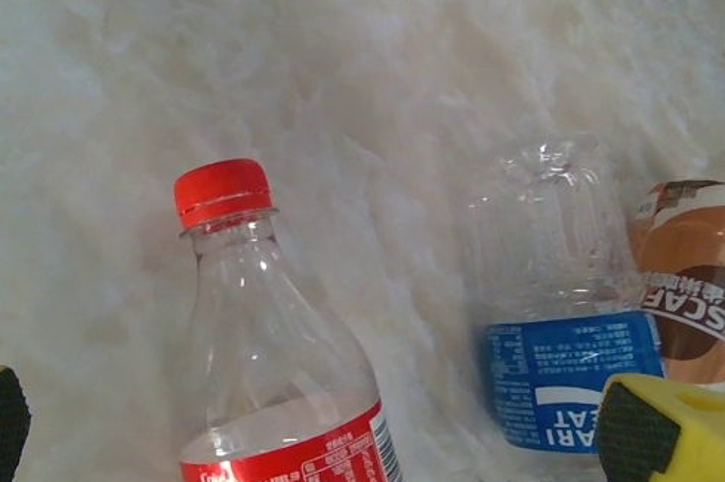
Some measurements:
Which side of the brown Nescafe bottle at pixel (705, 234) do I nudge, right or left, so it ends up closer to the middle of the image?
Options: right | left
right
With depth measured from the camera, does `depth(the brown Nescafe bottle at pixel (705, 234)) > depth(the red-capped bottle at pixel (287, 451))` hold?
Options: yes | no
yes
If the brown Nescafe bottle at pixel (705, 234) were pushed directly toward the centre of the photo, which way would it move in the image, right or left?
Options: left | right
left
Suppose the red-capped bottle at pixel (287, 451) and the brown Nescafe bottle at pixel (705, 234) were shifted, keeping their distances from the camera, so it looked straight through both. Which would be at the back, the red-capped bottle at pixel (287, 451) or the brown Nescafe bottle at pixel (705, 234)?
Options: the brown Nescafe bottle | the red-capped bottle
the brown Nescafe bottle
